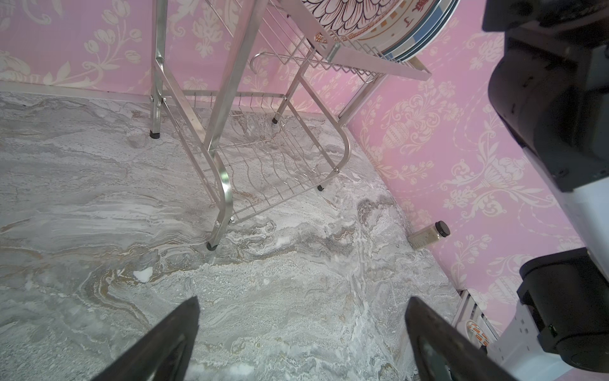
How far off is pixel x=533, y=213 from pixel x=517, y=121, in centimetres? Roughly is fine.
66 cm
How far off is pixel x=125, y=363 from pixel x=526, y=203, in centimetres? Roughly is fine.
83 cm
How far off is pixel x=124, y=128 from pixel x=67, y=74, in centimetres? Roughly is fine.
12 cm
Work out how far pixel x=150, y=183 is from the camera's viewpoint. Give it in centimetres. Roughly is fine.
35 cm
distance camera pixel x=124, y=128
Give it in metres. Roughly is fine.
0.38 m
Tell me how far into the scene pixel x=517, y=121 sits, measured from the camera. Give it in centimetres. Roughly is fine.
13 cm
